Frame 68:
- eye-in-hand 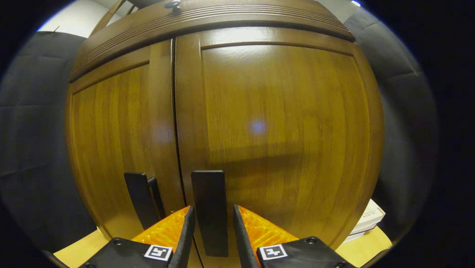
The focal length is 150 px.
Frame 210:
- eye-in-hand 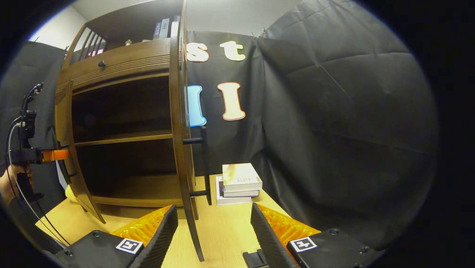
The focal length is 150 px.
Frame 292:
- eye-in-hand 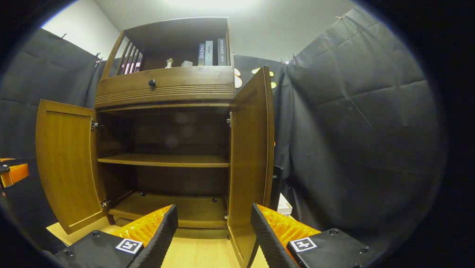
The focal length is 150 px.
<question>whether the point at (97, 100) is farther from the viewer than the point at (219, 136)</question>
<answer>no</answer>
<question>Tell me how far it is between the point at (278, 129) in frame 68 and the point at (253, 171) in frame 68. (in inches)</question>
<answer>2 inches</answer>
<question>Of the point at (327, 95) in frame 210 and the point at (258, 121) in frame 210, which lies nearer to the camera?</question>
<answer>the point at (327, 95) in frame 210</answer>
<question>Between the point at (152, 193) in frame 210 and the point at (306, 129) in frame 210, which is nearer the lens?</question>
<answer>the point at (152, 193) in frame 210</answer>
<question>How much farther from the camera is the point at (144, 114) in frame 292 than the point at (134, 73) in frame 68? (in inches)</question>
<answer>17 inches</answer>
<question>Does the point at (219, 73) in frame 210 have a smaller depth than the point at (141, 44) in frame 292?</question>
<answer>no</answer>
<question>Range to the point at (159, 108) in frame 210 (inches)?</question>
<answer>25 inches</answer>
